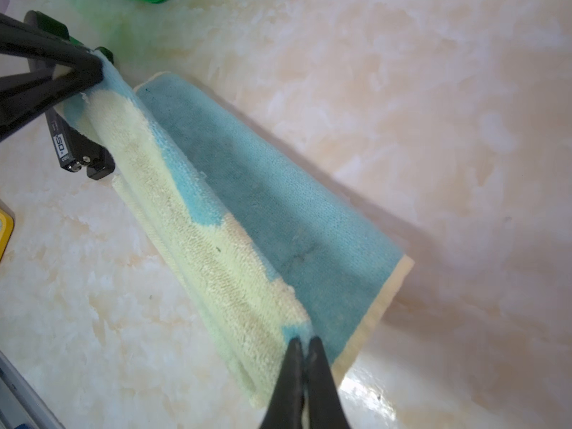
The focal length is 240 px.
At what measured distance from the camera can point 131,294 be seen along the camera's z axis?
9.12 inches

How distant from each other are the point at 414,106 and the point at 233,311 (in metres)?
0.158

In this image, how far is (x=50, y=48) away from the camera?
0.499 ft

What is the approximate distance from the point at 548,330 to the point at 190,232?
0.626 ft

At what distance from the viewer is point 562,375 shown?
106 millimetres

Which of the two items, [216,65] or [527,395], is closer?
[527,395]

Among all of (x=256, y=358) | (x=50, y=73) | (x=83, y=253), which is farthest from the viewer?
(x=83, y=253)

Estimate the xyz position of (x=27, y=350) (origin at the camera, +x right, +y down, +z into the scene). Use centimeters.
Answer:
(-27.9, 13.9, 28.2)

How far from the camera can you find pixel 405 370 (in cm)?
13.3

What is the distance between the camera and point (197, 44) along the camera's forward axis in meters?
0.245

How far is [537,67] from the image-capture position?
12.7 centimetres

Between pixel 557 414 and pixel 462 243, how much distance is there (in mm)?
84

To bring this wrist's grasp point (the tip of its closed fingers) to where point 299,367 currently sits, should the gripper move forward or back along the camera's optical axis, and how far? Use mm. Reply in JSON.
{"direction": "back", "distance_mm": 18}

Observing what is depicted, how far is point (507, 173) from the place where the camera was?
12.6 cm

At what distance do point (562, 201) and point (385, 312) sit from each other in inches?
4.24

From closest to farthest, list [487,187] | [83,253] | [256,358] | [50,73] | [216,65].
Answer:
[256,358] < [487,187] < [50,73] < [216,65] < [83,253]

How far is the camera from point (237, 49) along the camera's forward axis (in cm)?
22.2

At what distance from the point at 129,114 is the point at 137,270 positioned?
13.2 centimetres

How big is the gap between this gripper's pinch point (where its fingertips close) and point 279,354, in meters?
0.011

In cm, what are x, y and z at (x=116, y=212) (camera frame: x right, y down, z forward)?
(-17.0, -0.1, 25.7)

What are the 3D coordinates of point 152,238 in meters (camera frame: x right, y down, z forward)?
(-0.119, 0.021, 0.228)

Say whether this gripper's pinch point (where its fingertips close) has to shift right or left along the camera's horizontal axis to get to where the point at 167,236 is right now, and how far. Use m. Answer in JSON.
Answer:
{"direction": "left", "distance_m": 0.073}

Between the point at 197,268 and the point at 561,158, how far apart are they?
0.655 ft

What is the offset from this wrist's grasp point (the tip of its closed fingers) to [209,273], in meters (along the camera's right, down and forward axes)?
(-0.044, -0.023, 0.029)

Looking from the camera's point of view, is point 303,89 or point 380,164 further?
point 303,89

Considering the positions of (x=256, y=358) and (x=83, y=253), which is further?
(x=83, y=253)

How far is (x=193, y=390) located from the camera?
189 mm
